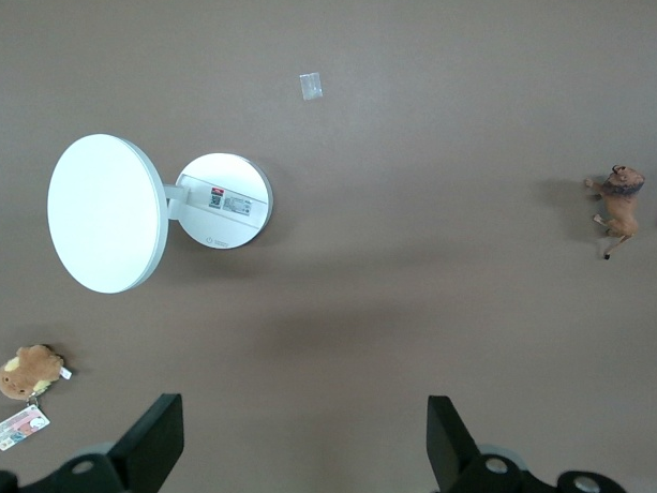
Q1. I want the one farther from the camera, the spot at 465,144 or the spot at 256,463.
A1. the spot at 256,463

Q2. Based on this photo, what's the distance between the spot at 106,220 and the spot at 394,155?
A2. approx. 350 millimetres

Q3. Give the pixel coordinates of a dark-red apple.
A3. I can't spot any dark-red apple.

Q4. Give a pixel on the table, and its distance along the optical axis in mm.
A4. 304,442, 604 millimetres

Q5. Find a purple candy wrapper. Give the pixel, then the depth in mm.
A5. No purple candy wrapper in view, so I can't say.

